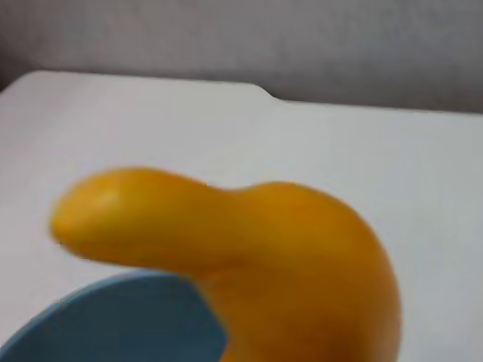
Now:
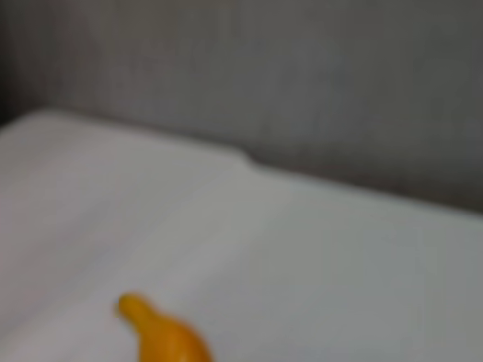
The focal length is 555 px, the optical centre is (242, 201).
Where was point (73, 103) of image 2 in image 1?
[62, 59]
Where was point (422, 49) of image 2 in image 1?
out of view
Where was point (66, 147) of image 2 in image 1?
[66, 112]
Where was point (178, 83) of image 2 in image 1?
[170, 17]
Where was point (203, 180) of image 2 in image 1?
[222, 129]
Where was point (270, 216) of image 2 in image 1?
[307, 164]
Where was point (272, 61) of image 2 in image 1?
out of view
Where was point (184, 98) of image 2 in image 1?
[182, 35]
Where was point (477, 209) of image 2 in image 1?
out of view
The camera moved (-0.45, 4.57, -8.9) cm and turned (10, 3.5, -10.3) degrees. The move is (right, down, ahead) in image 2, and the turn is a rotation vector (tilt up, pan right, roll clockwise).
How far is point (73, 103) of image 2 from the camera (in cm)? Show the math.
In image 1: (62, 59)
Lens distortion: small
Without the rotation = (62, 59) rotated by (-10, -3.5, 10.3) degrees = (50, 124)
Parallax in x = 50 - 73 = -23 px
Pixels from centre = 50 - 242 = -192 px
Depth = (focal length * move right - pixels from centre * move ahead) / parallax = (555 * (-0.45) - (-192) * (-8.9)) / (-23) = (-249.75 - 1708.8) / (-23) = -1958.55 / (-23) = 85.2 cm
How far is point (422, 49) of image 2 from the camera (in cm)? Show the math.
In image 1: out of view, so can't triangulate
Depth: about 51.8 cm
